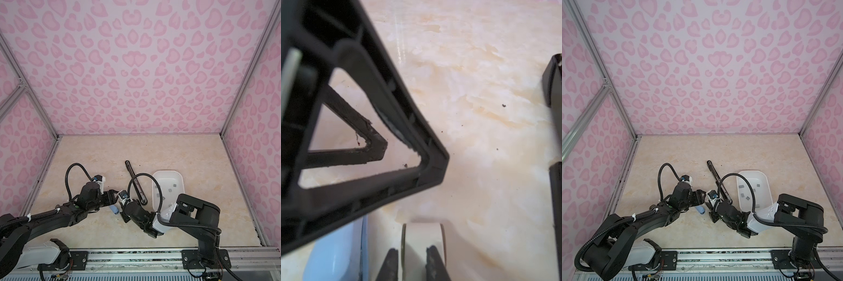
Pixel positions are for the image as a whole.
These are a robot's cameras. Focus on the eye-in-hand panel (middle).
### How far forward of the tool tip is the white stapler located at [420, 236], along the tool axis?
Still 12 millimeters.

